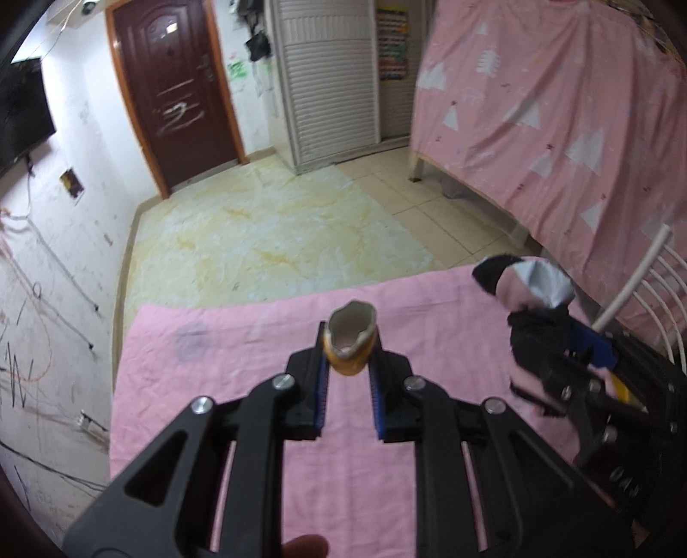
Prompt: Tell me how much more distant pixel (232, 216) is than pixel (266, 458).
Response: About 5.3 feet.

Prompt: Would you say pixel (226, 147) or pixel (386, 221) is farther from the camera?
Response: Pixel (226, 147), I'd say.

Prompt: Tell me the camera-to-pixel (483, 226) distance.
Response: I'd estimate 4.8 feet.

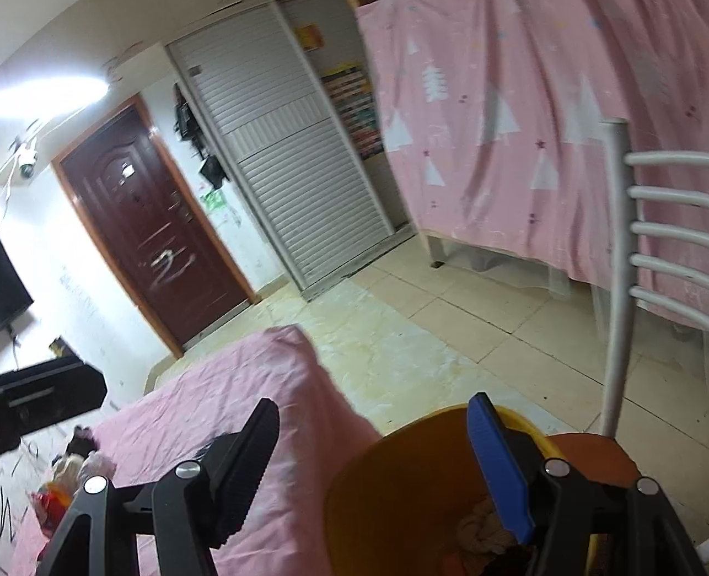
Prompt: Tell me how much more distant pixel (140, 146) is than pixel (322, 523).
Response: About 6.2 feet.

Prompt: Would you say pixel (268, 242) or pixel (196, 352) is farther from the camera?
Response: Pixel (196, 352), I'd say.

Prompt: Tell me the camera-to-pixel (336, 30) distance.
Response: I'd estimate 6.1 feet.

